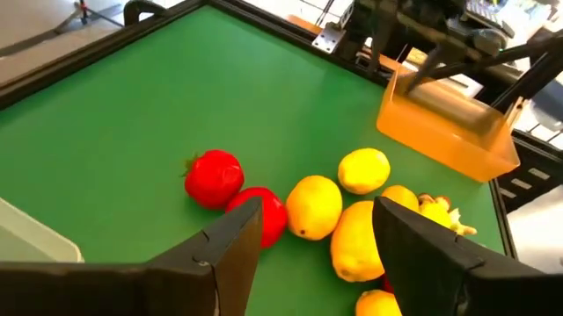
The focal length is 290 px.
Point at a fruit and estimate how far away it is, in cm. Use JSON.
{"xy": [364, 168], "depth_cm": 39.1}
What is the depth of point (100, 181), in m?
0.33
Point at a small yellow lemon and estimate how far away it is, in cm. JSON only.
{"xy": [399, 194], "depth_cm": 38.3}
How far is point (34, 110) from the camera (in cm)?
36.0
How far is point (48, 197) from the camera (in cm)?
29.9
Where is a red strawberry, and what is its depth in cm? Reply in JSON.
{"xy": [214, 181], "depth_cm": 30.9}
